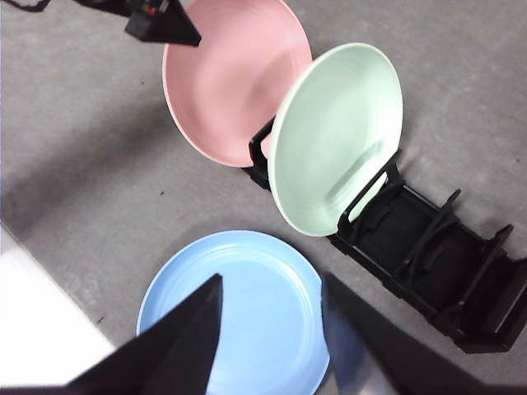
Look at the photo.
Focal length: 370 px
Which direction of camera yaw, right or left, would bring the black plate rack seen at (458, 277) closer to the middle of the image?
right
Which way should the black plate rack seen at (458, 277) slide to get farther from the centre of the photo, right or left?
right
